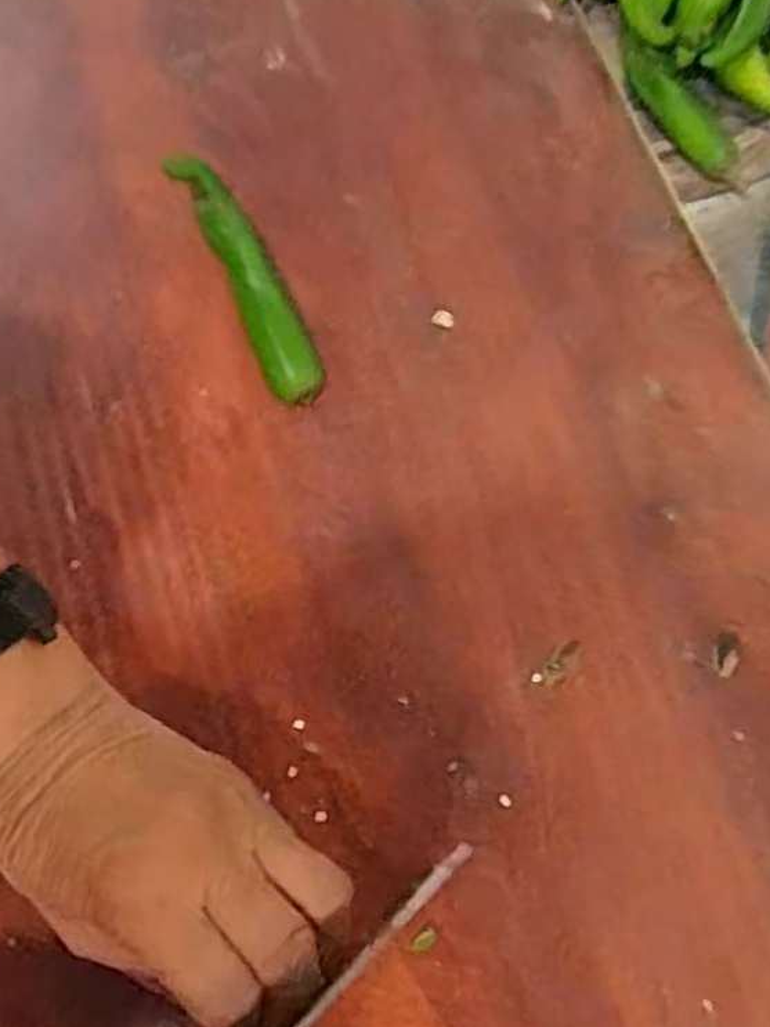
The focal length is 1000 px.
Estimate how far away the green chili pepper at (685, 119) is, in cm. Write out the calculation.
Edges: (620, 50), (737, 176)
Physical span ≈ 7.8 cm
Span in the image = √((737 - 620)² + (176 - 50)²) = 172 px
Depth = focal length × physical span / span in the image = 1000 × 7.8 / 172 = 45.3 cm
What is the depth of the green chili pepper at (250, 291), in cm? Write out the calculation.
Edges: (186, 154), (306, 404)
Physical span ≈ 11.4 cm
Span in the image = √((306 - 186)² + (404 - 154)²) = 277 px
Depth = focal length × physical span / span in the image = 1000 × 11.4 / 277 = 41.2 cm
